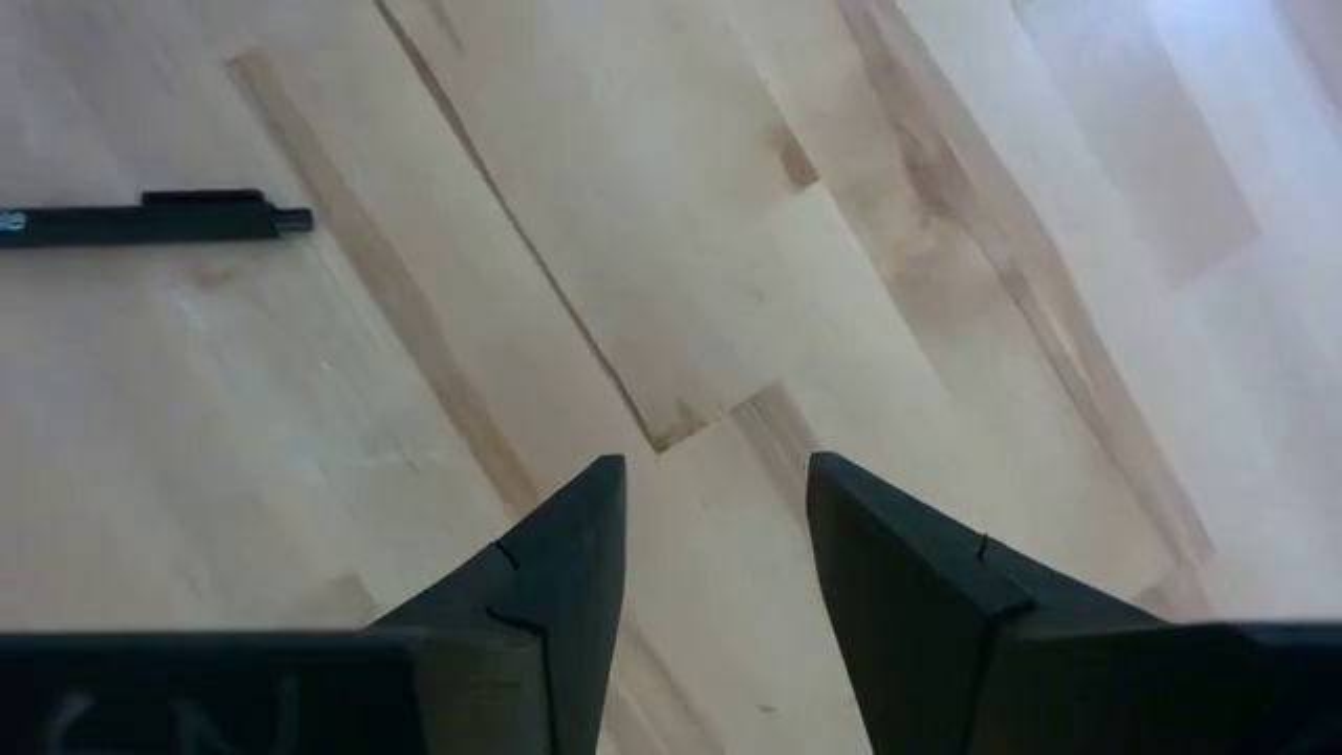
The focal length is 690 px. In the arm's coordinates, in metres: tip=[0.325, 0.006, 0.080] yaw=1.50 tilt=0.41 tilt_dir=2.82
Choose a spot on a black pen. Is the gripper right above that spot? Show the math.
Black pen: pixel (175, 217)
Where the gripper would land: (669, 451)
Gap right in the picture ≈ -0.135 m
Gap up in the picture ≈ 0.065 m
Picture right, in the arm's axes = (cos(yaw), sin(yaw)) = (cos(1.50), sin(1.50)) = (0.071, 0.997)
Picture up, in the arm's axes = (-sin(yaw), cos(yaw)) = (-0.997, 0.071)
Move = gap right * picture right + gap up * picture up = -0.135 * (0.071, 0.997) + 0.065 * (-0.997, 0.071) = (-0.074, -0.130) m
Goal = tip + move = (0.325, 0.006) + (-0.074, -0.130) = (0.251, -0.124) m
Distance to move = sqrt((-0.074)^2 + (-0.130)^2) = 0.150 m
Lined up (within 0.02 m)? 0.150 >= 0.02, so no
